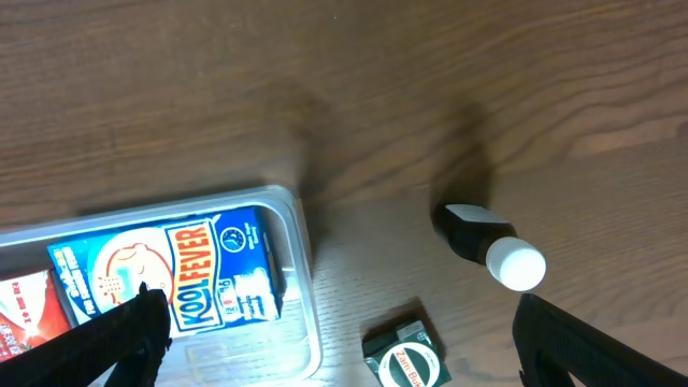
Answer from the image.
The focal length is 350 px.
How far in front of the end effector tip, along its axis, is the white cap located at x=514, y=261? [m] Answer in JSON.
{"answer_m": 0.103}
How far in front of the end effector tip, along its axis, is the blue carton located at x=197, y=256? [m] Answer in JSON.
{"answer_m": 0.167}
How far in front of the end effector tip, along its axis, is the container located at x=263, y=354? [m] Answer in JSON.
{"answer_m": 0.172}
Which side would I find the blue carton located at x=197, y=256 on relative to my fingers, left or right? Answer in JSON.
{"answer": "left"}
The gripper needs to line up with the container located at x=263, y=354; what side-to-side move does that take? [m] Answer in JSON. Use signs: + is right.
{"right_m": -0.077}
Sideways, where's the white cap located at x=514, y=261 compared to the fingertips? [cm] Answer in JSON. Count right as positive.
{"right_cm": 10.4}
